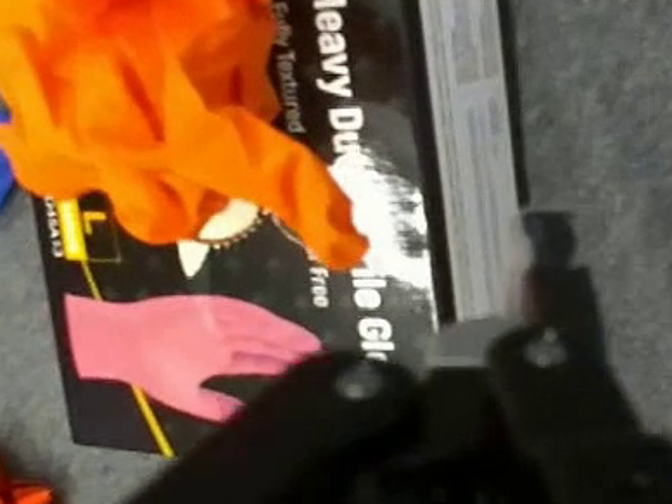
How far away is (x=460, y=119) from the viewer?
0.315 m

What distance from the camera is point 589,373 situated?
12.2 centimetres

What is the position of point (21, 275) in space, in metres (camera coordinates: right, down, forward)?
(-0.111, 0.008, 0.467)

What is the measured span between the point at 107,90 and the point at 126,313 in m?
0.091

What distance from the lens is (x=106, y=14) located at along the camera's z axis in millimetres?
285

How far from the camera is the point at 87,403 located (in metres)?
0.381

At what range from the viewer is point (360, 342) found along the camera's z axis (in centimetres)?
32.2

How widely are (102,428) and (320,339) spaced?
88mm

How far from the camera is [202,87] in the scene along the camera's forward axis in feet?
0.893

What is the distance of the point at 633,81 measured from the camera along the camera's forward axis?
0.321 meters

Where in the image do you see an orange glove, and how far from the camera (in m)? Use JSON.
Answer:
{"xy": [140, 38], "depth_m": 0.281}

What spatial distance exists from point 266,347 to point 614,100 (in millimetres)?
112

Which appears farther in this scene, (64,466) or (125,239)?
(64,466)

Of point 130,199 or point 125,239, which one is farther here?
point 125,239

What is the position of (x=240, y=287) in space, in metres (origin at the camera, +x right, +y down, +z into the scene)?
(-0.024, 0.009, 0.337)

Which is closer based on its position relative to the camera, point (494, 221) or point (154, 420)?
point (494, 221)

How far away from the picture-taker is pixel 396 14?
0.953 ft

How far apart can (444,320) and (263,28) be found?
0.084 meters
